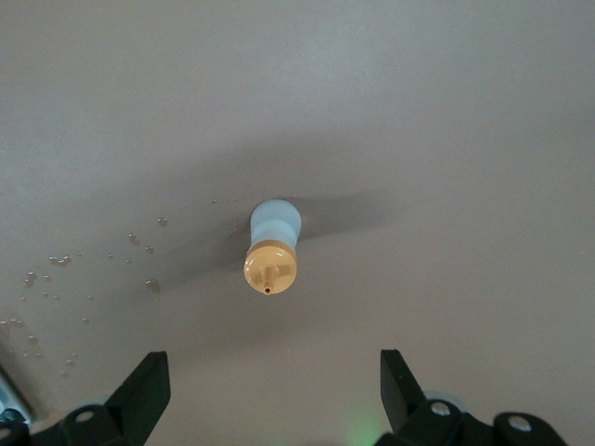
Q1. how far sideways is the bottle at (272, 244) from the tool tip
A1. For the bottle at (272, 244): 14mm to the left.

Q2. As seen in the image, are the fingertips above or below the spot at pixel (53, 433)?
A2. The fingertips appear above the spot at pixel (53, 433) in the image.

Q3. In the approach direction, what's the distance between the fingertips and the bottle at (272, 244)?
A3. Close to 202mm.

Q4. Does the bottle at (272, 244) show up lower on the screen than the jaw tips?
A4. No.

